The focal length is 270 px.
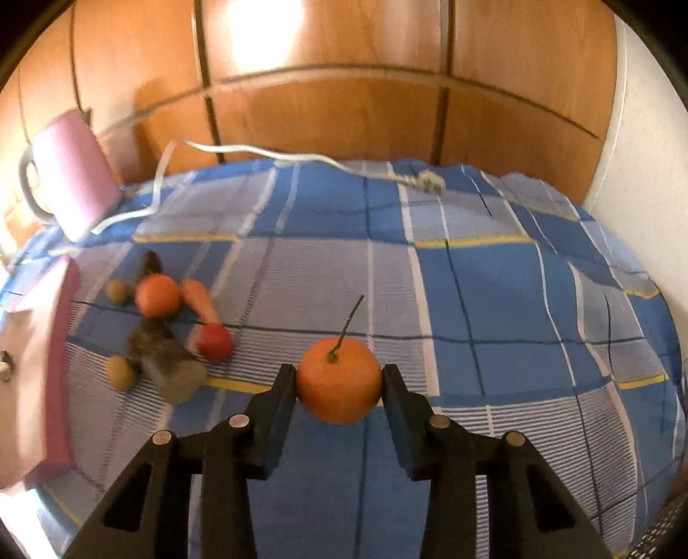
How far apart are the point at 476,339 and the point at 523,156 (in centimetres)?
41.4

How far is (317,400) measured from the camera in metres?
0.104

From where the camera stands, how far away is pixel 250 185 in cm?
33.3

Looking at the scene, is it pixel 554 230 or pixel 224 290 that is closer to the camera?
pixel 224 290

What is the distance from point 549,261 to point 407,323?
0.540 feet

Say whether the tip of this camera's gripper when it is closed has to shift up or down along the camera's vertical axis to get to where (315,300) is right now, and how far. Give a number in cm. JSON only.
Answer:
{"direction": "up", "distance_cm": 3.6}

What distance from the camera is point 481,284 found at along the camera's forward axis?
21.1cm

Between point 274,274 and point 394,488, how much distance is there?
185mm

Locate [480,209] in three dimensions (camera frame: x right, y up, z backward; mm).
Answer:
(185, 118, -294)

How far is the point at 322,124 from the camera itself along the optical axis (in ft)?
1.184

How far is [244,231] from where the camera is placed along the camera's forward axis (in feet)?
0.872

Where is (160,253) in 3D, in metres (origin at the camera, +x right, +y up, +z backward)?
(-0.202, 0.054, -0.248)

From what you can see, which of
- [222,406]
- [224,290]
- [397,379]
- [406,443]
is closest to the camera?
[406,443]

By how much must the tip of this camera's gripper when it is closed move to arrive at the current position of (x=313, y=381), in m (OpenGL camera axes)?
(-0.011, 0.003, 0.024)

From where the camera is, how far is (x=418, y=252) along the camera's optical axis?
239 millimetres

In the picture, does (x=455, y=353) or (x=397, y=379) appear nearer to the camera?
(x=397, y=379)

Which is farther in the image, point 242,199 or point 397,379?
point 242,199

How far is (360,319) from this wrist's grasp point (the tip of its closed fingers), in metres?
0.068

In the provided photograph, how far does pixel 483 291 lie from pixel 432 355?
0.281 ft

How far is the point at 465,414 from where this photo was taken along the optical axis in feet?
0.460

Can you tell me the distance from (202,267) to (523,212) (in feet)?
1.358

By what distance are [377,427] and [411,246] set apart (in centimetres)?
17.1

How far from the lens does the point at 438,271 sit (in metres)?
0.222

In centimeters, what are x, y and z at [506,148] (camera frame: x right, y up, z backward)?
(29.8, 27.0, -34.2)

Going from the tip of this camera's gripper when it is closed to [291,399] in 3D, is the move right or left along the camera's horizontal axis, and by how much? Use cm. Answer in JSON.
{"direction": "left", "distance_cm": 2.0}

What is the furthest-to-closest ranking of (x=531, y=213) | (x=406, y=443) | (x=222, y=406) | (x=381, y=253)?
(x=531, y=213) → (x=381, y=253) → (x=222, y=406) → (x=406, y=443)

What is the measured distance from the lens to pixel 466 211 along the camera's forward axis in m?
0.240
